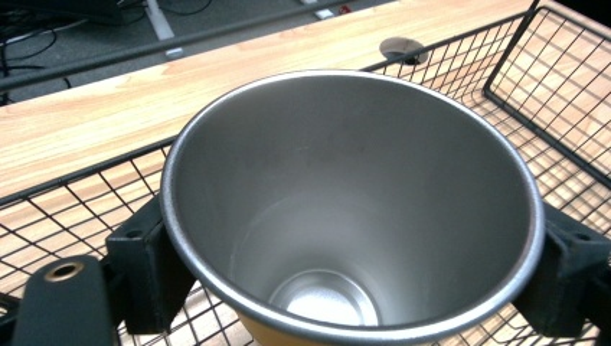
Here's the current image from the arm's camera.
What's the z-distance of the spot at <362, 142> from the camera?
Roughly 10.8 centimetres.

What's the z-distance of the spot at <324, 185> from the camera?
Roughly 12.4 centimetres.

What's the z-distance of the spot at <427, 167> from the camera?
Roughly 9.9 centimetres.

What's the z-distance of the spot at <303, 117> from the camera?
Roughly 10.1 centimetres.

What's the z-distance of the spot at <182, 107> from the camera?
Roughly 25.5 centimetres.

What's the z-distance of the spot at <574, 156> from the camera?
Roughly 24.1 centimetres.

